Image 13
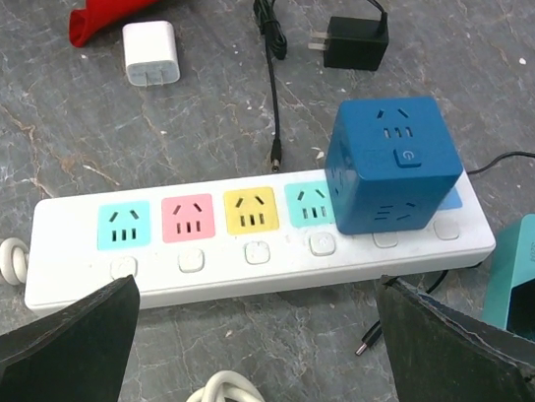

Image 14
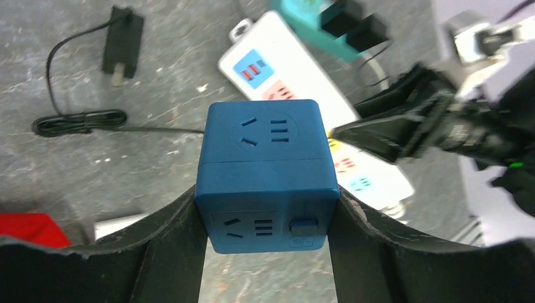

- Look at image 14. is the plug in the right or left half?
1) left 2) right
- 1)
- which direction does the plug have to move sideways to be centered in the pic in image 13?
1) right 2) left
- 2)
